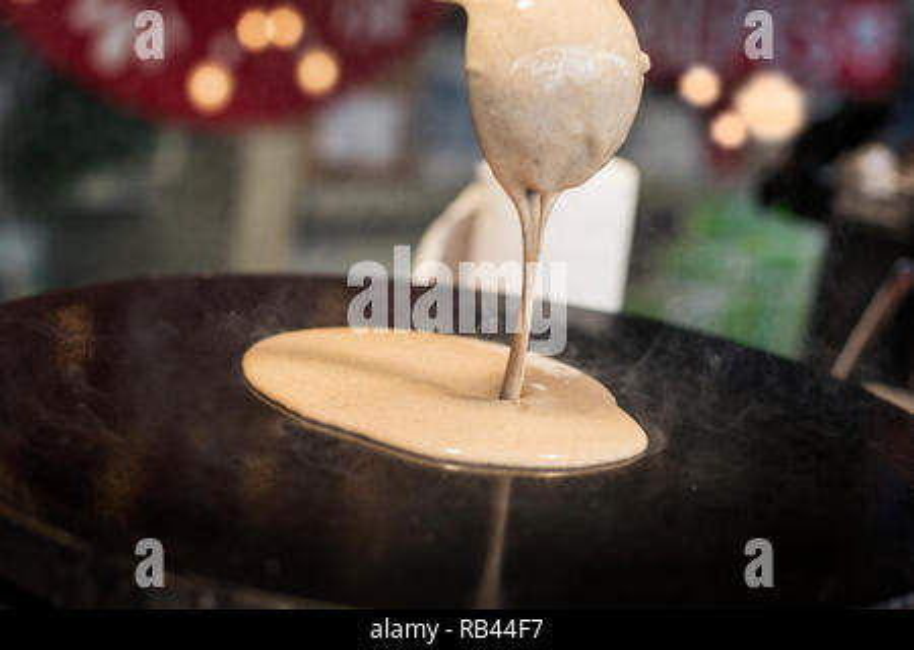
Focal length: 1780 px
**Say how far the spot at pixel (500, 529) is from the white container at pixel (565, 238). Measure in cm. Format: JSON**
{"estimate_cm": 38.5}

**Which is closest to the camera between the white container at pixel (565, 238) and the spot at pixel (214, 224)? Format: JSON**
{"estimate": "white container at pixel (565, 238)"}

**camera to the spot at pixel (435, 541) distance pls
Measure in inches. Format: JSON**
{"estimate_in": 29.8}

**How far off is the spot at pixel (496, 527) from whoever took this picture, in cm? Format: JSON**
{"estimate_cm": 77.0}

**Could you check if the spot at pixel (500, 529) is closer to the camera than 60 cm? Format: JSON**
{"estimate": false}

